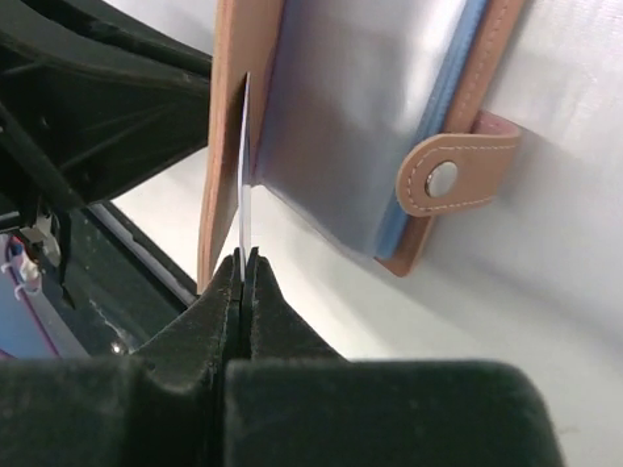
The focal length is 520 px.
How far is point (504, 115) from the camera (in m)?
0.145
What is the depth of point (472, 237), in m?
0.160
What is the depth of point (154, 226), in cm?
30.1
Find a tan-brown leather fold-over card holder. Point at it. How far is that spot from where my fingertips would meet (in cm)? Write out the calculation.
Where the fingertips would meet: pixel (247, 266), depth ≈ 14.9 cm
Tan-brown leather fold-over card holder: pixel (366, 30), depth ≈ 15.2 cm
Forward = object depth - fingertip depth = 15.2 - 14.9 = 0.3 cm
Right of the fingertips ≈ 3.5 cm
Down from the fingertips ≈ -6.9 cm
Total distance = sqrt(forward^2 + right^2 + down^2) = sqrt(0.3^2 + 3.5^2 + (-6.9)^2) = 7.7 cm
